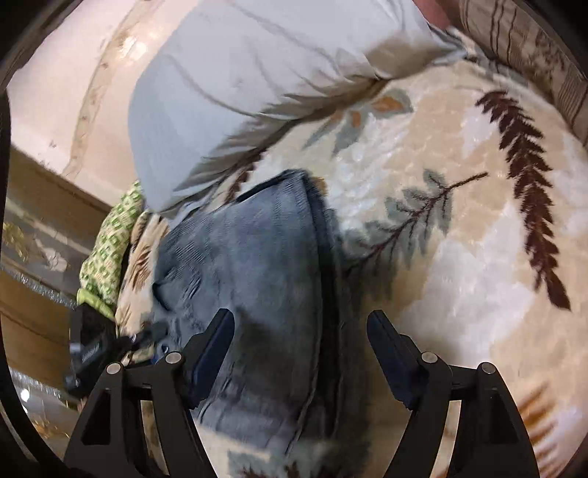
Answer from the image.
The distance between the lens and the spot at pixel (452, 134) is 156 mm.
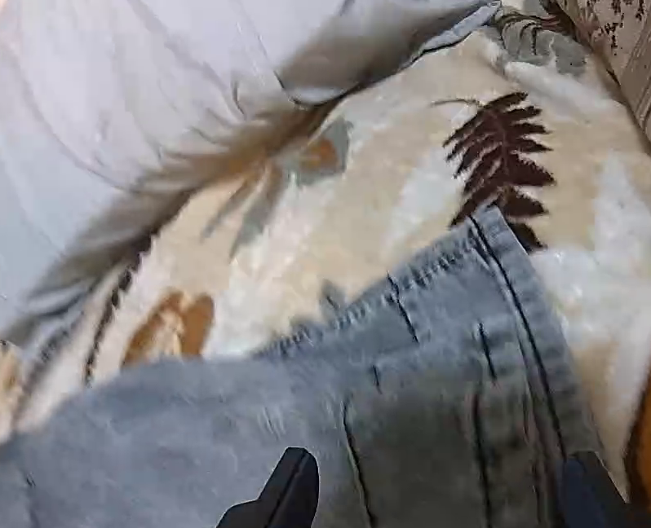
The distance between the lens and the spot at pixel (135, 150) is 405 mm.
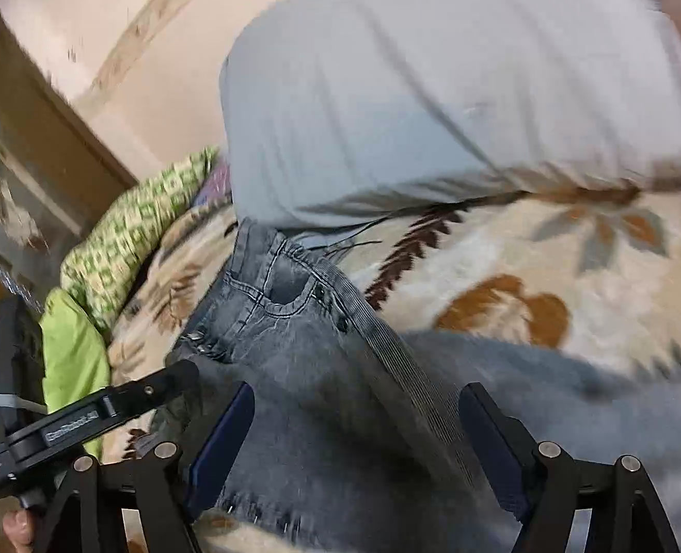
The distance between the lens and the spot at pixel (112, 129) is 856 mm.
